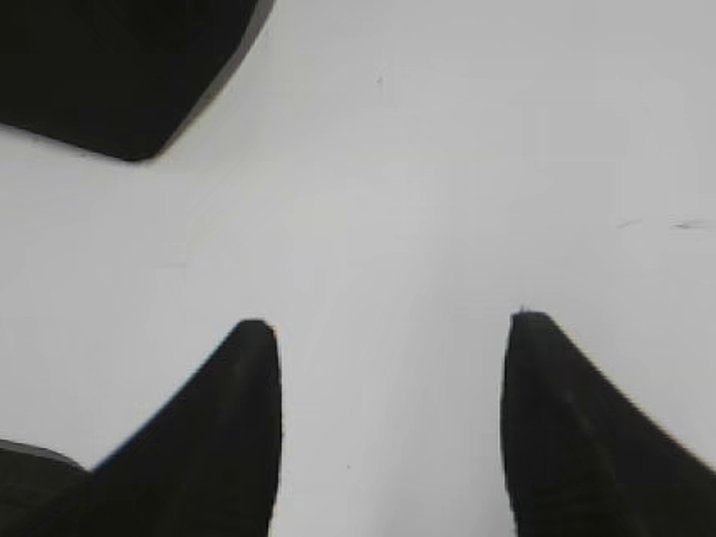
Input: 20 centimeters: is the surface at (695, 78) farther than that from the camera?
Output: yes
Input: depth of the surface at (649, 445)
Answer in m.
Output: The surface at (649, 445) sits about 0.084 meters away.
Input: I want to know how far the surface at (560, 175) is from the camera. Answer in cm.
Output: Somewhere near 39.6 centimeters.
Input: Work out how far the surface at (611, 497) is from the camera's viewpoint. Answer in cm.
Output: Looks like 7.5 centimeters.
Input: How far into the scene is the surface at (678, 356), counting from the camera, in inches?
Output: Somewhere near 13.8 inches.
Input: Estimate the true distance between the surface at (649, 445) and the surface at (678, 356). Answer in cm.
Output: My estimate is 28.7 centimeters.
